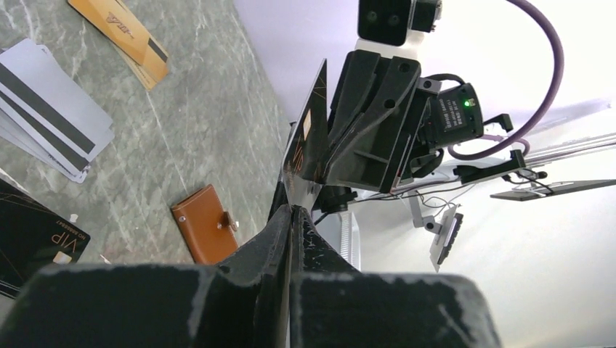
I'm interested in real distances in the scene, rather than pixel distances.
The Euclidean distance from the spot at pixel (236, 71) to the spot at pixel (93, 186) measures 0.400 m.
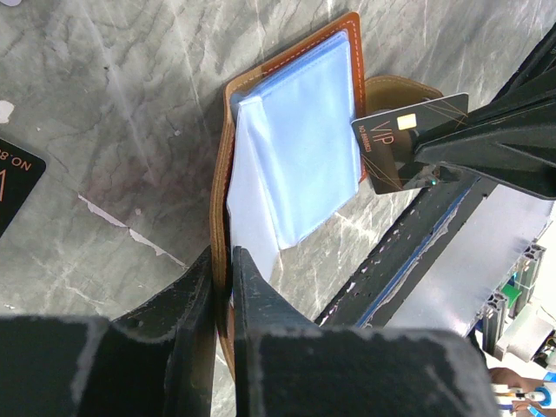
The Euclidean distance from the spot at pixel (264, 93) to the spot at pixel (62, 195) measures 0.088 m.
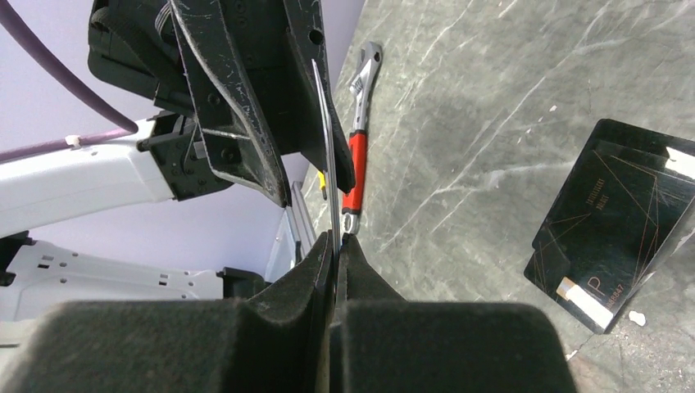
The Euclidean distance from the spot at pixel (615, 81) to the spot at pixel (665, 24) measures 0.031 m.
